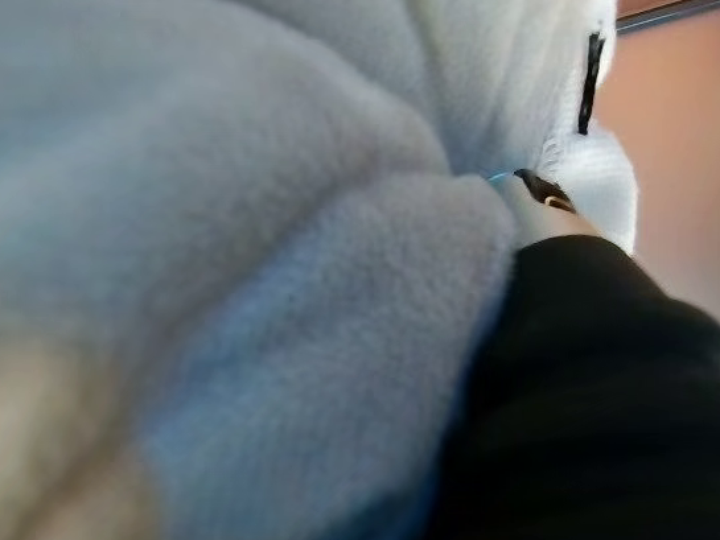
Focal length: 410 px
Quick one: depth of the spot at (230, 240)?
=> 0.05 m.
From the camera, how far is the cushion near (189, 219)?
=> 0.05 m.
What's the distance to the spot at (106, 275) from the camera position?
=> 0.05 m.
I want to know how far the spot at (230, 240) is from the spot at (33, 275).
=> 0.02 m.
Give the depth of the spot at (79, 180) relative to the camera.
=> 0.05 m.
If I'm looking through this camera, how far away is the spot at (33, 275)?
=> 0.04 m.
